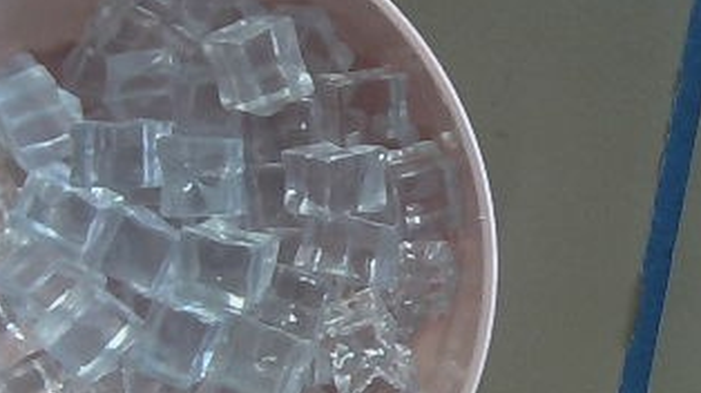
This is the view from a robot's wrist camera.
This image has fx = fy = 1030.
Prompt: what sideways direction should the ice at (202, 168) move in to be centred in the image horizontally?
A: left
B: right
Response: B: right

Prompt: Assess: is the ice at (202, 168) narrow enough for a finger spread of 1 centimeter?
A: No
B: Yes
Response: A: No

